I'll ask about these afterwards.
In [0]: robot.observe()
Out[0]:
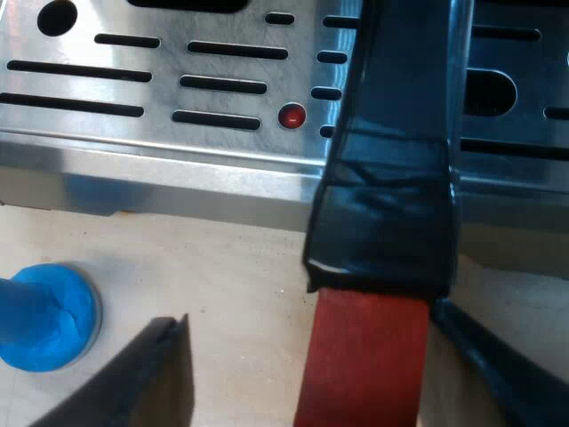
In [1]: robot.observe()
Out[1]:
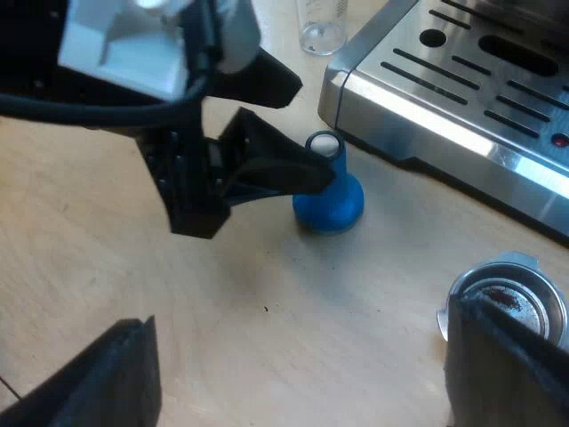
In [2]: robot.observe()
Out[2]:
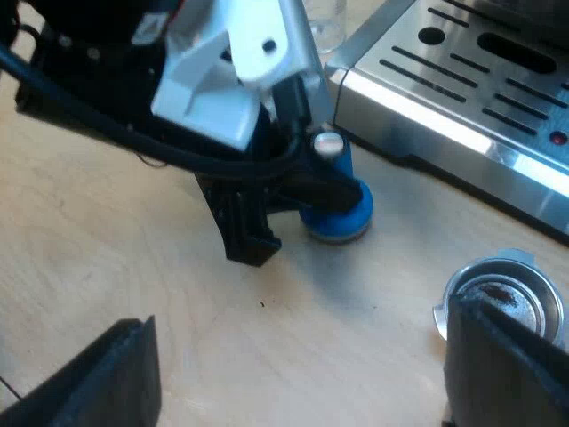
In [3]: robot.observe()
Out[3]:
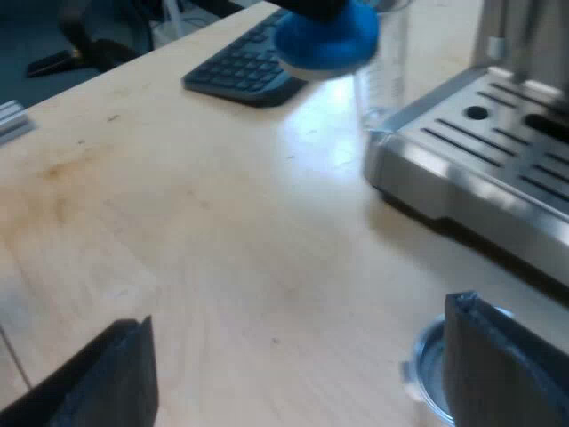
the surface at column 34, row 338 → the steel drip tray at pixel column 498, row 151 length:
345mm
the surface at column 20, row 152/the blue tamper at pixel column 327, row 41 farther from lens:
the surface at column 20, row 152
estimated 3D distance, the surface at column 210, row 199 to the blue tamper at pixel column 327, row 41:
244mm
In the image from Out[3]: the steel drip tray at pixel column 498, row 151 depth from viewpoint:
372mm
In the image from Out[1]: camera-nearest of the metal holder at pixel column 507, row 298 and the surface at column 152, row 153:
the surface at column 152, row 153
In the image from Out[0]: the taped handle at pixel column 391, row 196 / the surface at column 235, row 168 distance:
130mm
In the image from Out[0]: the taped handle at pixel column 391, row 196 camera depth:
94mm
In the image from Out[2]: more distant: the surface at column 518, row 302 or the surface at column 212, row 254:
the surface at column 212, row 254
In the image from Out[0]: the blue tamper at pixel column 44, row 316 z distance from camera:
239mm
